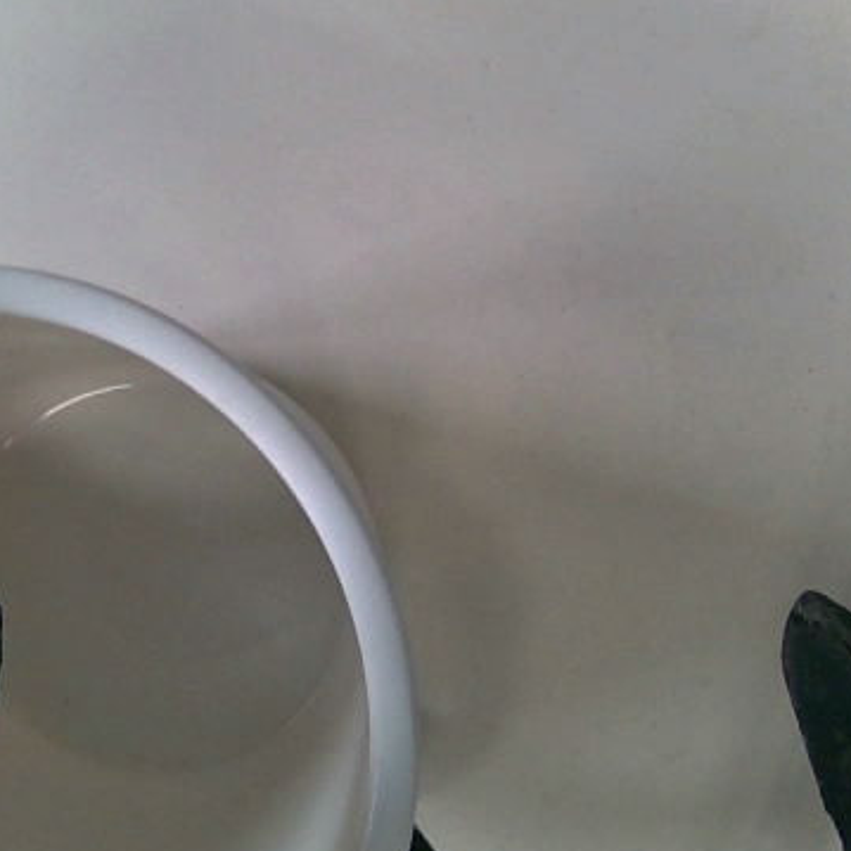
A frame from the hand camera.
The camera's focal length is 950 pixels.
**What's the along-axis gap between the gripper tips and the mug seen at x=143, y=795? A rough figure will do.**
41 millimetres.

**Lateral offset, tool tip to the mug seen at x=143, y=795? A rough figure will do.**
Left by 41 millimetres.

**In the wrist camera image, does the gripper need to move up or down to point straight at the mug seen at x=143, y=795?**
Down.

